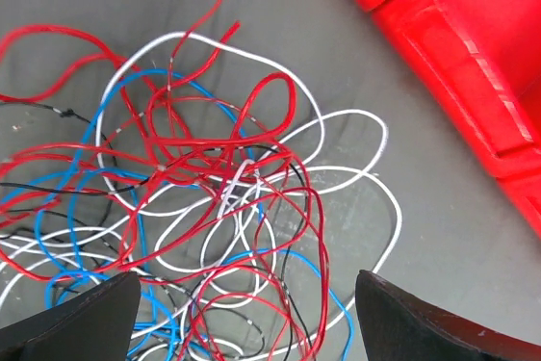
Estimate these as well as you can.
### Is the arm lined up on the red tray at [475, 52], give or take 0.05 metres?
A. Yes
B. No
B.

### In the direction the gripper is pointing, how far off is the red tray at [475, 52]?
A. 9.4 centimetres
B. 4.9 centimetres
A.

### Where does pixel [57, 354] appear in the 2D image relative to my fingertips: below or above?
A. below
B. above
A.

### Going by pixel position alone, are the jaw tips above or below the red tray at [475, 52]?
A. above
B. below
B.

